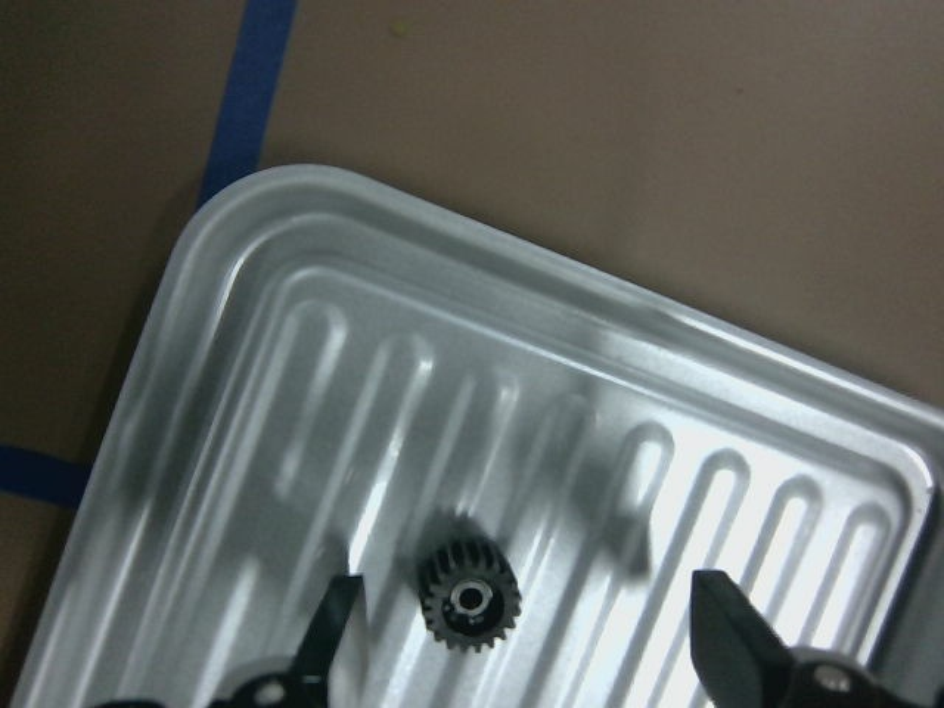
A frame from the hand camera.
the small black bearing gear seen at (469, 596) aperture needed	2.1 centimeters
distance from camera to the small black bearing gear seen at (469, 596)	15.0 centimeters
